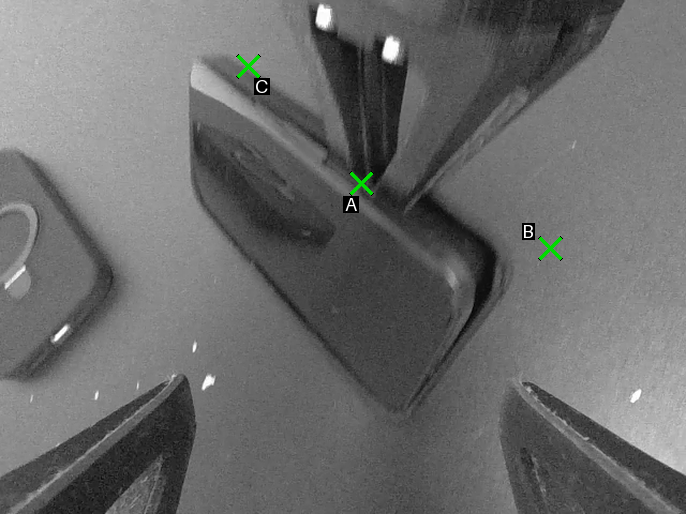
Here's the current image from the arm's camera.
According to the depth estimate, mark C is 24.7 centimeters from the camera.
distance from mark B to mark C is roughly 19.5 centimeters
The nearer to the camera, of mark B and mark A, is mark A.
